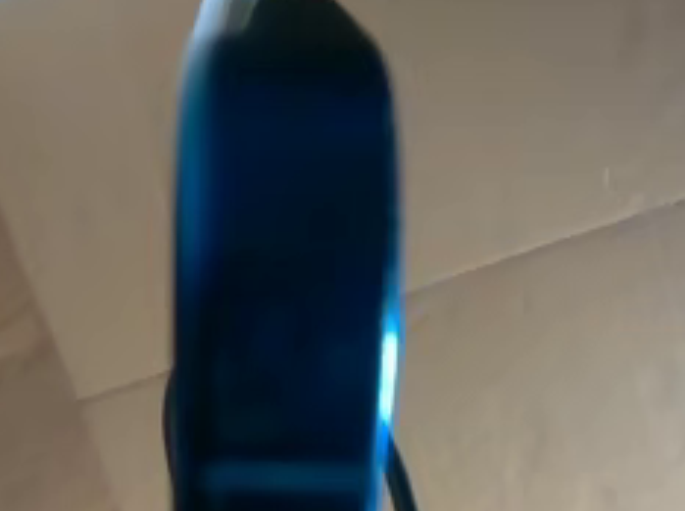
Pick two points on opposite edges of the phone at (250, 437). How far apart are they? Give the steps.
Physical size ≈ 1.2 cm
Edges: (170, 436), (388, 440)
Apparent size = √((388 − 170)² + (440 − 436)²) = 218 px
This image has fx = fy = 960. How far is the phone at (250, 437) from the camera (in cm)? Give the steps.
Depth = focal length × physical size / apparent size = 960 × 1.2 / 218 = 5.3 cm
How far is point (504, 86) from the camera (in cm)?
86.5
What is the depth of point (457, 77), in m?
0.868
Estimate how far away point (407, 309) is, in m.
0.928
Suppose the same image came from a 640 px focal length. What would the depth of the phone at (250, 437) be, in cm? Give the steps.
Depth = focal length × physical size / apparent size = 640 × 1.2 / 218 = 3.5 cm
